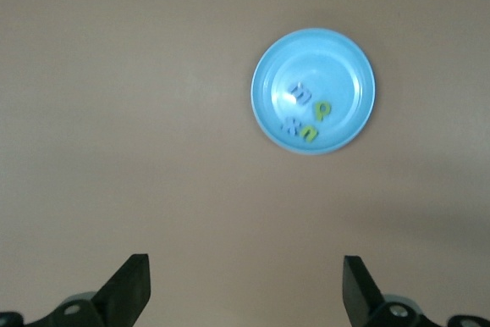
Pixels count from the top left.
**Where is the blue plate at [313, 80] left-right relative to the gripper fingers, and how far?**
Right by 9 cm

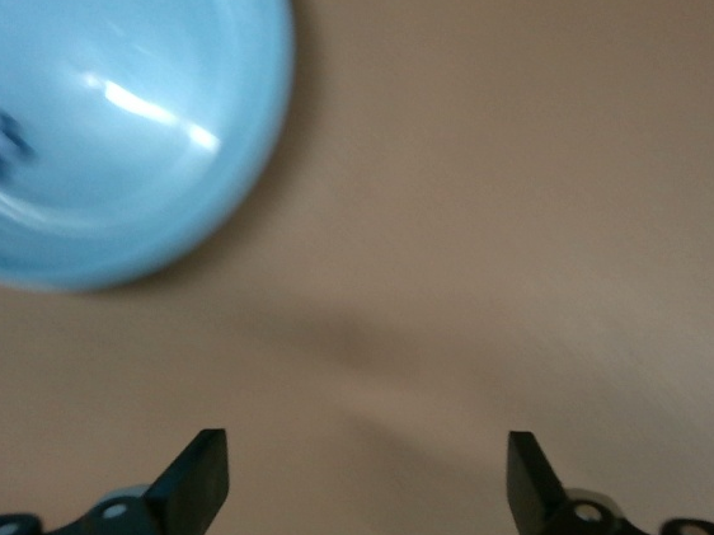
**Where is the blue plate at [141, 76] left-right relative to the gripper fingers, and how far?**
Left by 10 cm

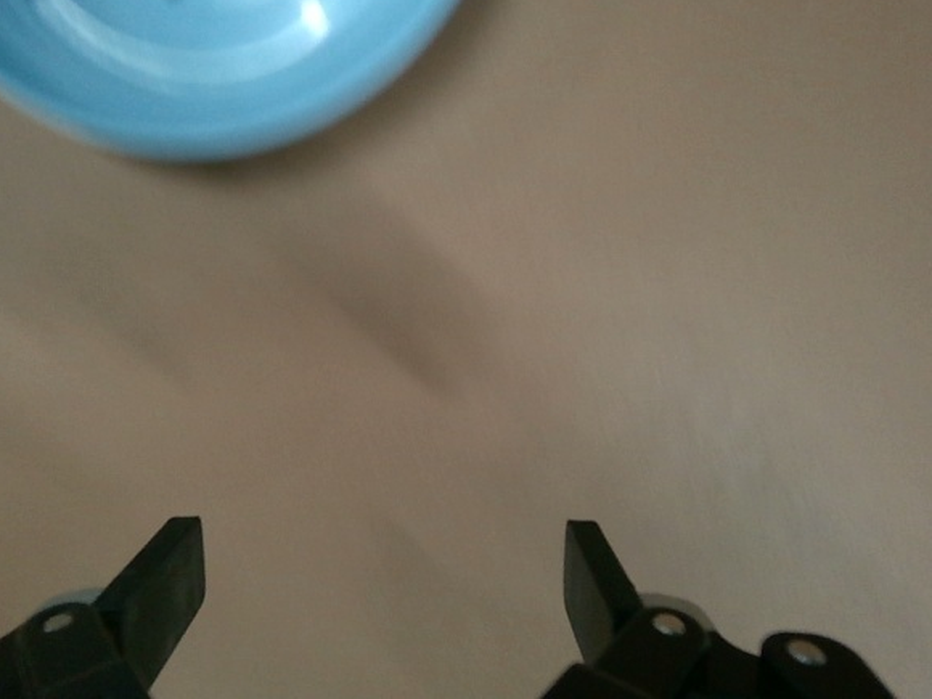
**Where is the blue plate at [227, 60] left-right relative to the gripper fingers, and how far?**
Left by 5 cm

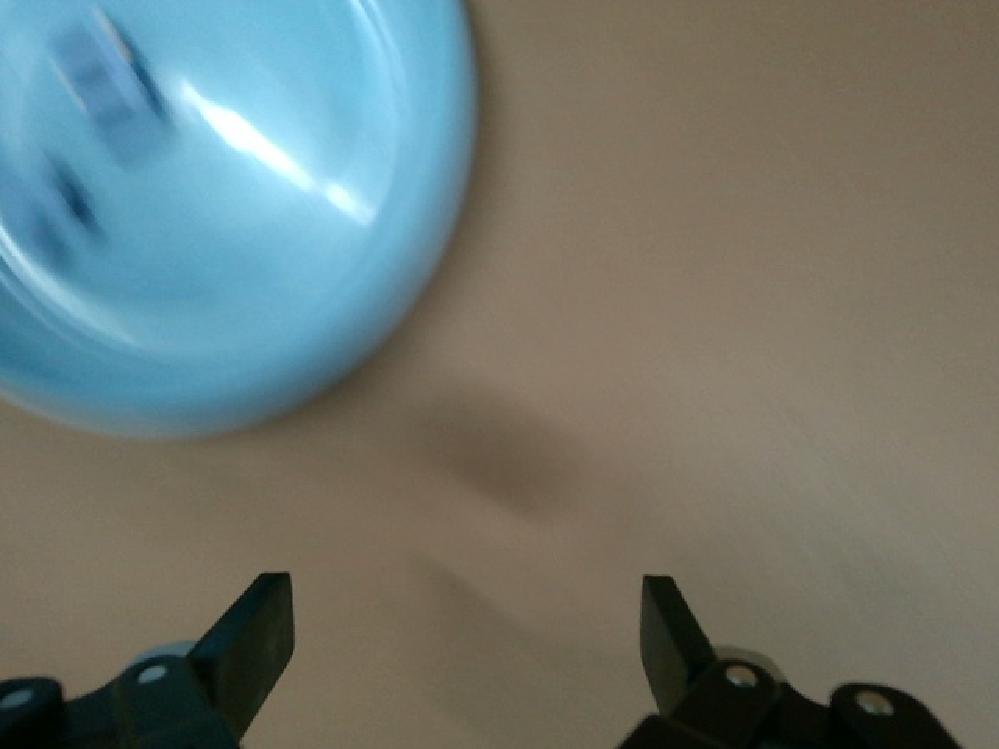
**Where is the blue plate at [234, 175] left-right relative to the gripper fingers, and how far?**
Left by 8 cm

